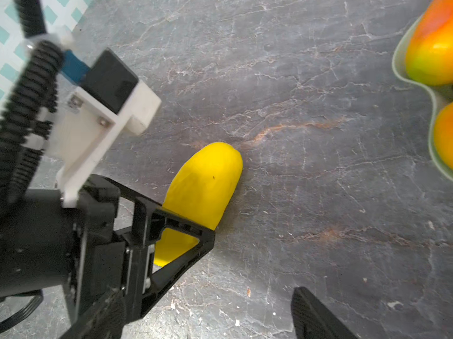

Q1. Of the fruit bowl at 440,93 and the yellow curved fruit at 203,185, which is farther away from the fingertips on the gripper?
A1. fruit bowl

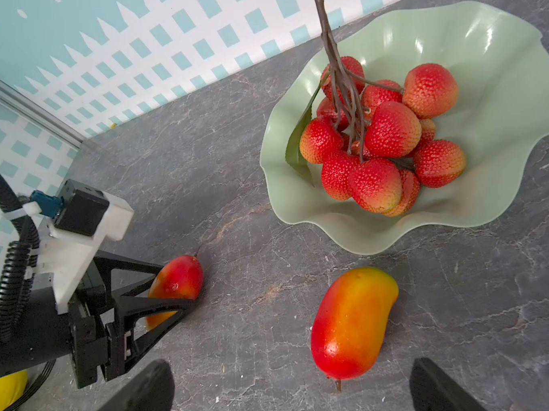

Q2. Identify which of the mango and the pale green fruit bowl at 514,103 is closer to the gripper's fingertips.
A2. mango

